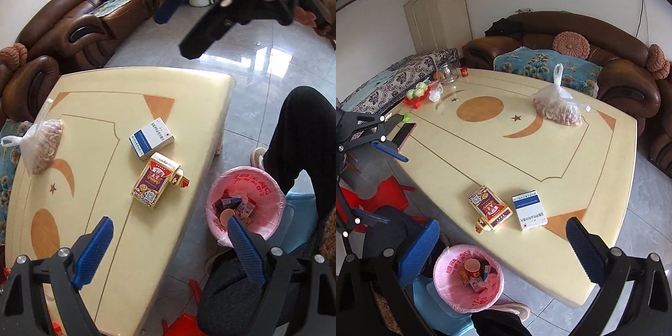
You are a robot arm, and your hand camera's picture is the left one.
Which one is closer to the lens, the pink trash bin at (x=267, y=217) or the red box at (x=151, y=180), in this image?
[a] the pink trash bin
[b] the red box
b
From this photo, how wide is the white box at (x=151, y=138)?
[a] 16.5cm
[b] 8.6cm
b
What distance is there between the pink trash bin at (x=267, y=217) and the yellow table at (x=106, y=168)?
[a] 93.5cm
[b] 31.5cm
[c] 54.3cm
c
